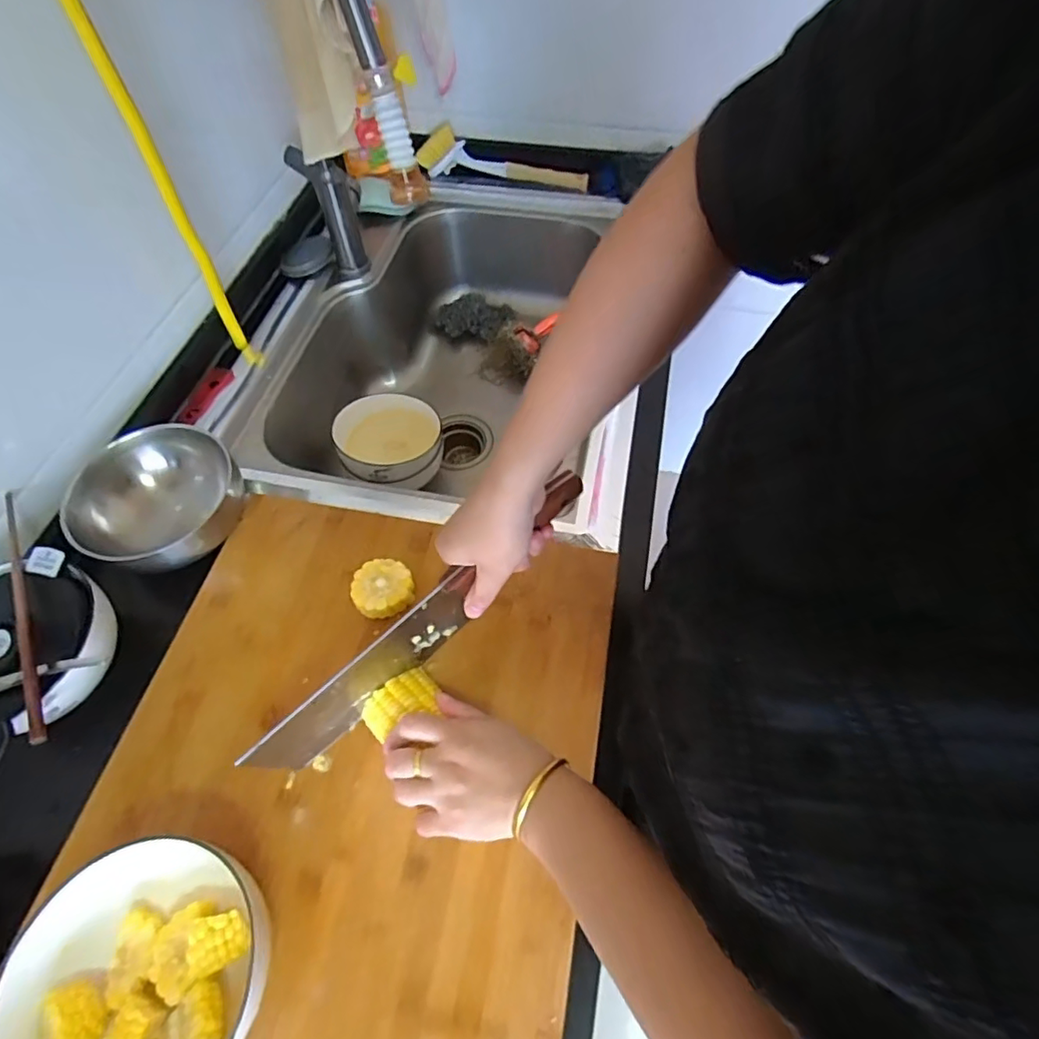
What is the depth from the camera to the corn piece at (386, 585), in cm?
51.7
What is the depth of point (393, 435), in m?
0.755
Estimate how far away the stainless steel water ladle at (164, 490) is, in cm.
54.3
